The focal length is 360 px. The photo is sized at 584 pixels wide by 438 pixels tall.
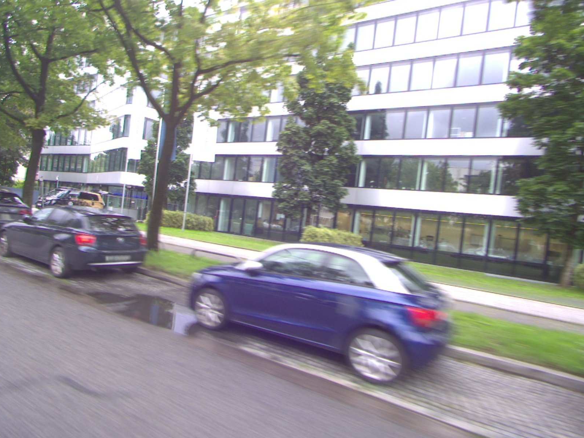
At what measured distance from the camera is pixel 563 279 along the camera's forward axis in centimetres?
1670

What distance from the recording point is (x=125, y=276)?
8008 mm

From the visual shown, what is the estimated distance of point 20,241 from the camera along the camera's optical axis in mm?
8036

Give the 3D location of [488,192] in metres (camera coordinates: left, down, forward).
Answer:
(-11.65, -1.48, 21.90)

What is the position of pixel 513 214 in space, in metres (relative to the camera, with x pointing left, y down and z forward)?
(-12.66, -0.22, 21.17)

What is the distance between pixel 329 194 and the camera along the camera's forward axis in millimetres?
21542

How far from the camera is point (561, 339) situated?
5.92 meters

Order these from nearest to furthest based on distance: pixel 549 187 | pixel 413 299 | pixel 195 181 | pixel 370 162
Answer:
pixel 413 299, pixel 549 187, pixel 370 162, pixel 195 181

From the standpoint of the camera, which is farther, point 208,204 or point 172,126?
point 208,204

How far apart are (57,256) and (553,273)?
23.2 meters

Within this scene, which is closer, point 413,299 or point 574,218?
point 413,299

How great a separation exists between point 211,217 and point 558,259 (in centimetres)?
2401

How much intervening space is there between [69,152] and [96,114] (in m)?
36.5

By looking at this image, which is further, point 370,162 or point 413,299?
point 370,162

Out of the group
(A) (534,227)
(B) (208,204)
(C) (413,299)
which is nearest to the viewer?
(C) (413,299)

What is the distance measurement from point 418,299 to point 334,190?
17.5 meters

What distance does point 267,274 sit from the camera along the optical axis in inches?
189

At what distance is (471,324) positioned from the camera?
6590 mm

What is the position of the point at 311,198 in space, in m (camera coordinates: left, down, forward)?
(-1.10, -1.17, 21.25)

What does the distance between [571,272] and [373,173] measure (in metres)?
16.5

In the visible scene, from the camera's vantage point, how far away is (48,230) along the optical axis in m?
7.28

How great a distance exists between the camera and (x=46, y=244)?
7377mm

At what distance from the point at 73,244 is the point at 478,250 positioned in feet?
71.1
